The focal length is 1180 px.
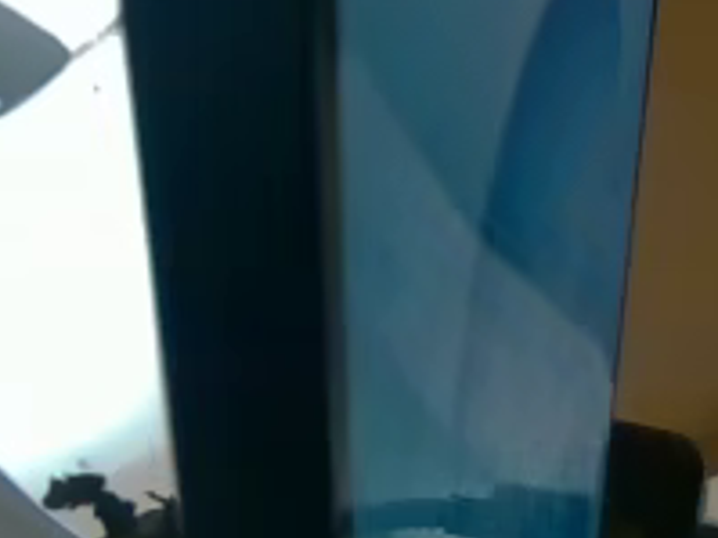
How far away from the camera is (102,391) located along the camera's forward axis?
331.1 centimetres

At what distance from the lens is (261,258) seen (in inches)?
2.31

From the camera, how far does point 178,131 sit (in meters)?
0.056

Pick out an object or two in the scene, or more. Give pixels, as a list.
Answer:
- blue screen (485, 135)

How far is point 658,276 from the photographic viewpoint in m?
0.967
